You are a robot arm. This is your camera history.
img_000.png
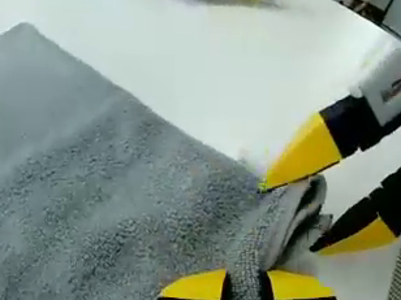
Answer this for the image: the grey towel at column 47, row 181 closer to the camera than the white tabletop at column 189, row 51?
yes
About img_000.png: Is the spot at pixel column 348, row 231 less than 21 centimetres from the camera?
yes
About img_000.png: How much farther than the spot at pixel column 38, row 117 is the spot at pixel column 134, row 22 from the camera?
16.5 centimetres
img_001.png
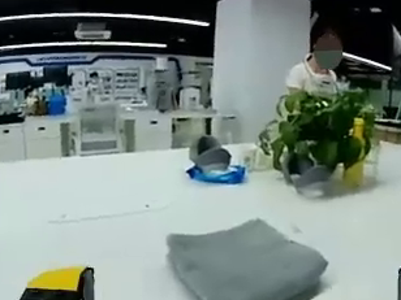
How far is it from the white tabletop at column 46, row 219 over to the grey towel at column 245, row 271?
43.4 centimetres
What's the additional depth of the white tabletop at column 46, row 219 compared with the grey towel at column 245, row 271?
16.5 centimetres
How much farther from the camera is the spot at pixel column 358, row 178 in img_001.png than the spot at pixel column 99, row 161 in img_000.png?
58.2 centimetres
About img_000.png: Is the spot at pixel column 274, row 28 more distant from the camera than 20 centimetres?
yes
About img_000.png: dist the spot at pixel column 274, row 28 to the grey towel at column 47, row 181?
46.7 centimetres
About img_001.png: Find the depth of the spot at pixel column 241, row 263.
37.7 centimetres
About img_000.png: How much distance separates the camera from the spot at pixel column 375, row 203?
11.7 centimetres
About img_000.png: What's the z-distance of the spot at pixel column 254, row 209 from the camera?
13.5 centimetres
